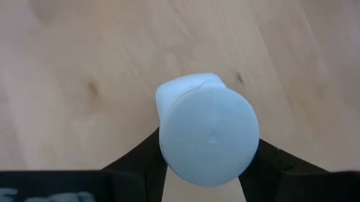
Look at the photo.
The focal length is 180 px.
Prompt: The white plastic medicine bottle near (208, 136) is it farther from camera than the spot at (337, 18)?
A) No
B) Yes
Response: A) No

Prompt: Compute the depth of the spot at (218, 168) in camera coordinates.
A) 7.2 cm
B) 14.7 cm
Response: A) 7.2 cm

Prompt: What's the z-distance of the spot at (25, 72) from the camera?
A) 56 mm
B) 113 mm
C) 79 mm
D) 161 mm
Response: D) 161 mm

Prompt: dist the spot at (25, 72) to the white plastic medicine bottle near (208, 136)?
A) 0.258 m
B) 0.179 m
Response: B) 0.179 m

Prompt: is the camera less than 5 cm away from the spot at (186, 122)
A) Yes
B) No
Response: B) No

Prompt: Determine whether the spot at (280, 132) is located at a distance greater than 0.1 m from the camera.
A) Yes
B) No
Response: A) Yes

